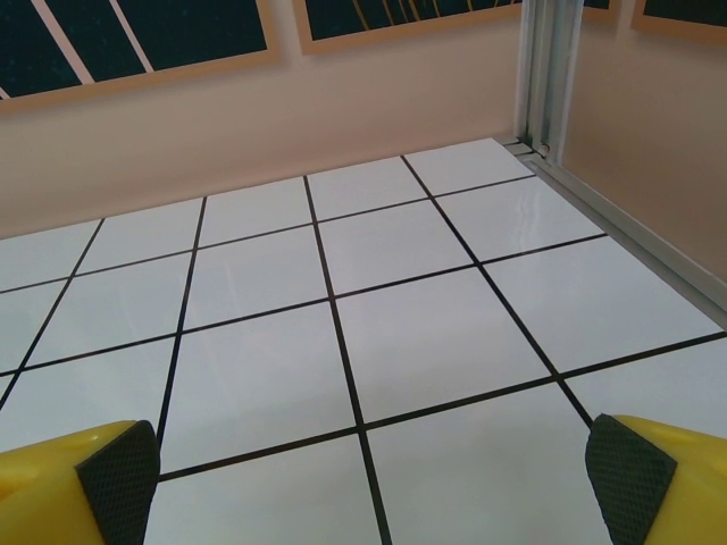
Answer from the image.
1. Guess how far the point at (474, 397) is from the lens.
220 millimetres.
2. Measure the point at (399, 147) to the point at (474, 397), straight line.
323 millimetres.
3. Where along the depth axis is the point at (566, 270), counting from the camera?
287 millimetres.
